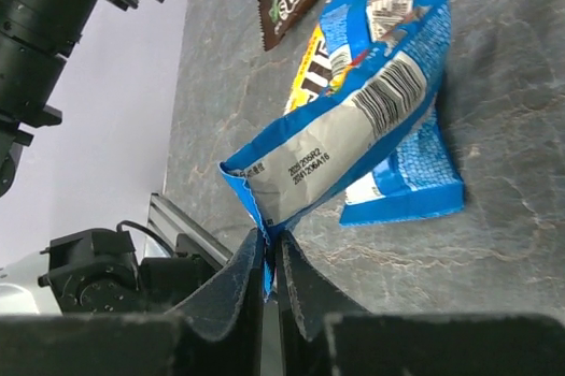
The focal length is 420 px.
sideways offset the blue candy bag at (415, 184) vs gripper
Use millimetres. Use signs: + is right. 68
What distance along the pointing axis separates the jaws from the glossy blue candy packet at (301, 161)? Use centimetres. 0.8
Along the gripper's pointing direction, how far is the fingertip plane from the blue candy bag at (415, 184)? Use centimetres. 4.6
